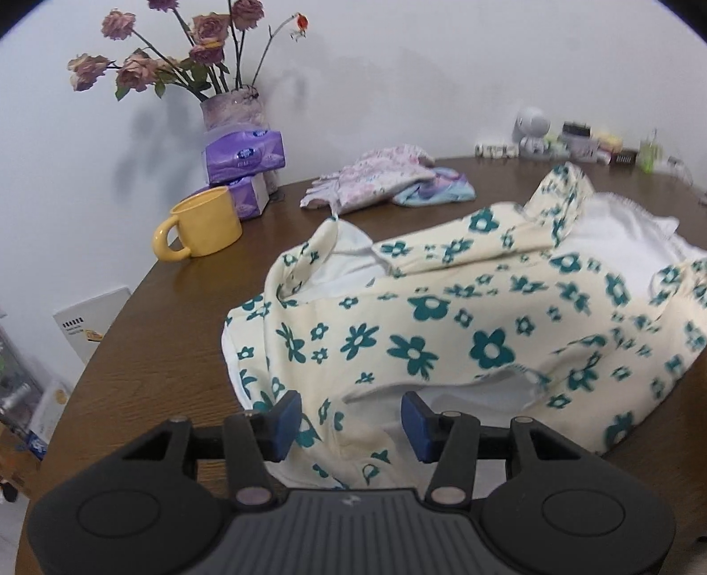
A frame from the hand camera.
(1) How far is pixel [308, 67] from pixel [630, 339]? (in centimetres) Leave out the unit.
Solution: 75.1
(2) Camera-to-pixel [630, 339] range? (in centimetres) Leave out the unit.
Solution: 17.7
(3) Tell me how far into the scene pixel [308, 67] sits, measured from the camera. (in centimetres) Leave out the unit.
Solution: 62.0
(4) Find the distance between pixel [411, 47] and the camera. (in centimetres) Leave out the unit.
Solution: 60.9
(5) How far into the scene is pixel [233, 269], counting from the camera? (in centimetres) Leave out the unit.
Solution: 38.9
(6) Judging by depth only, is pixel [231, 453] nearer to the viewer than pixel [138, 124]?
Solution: Yes.
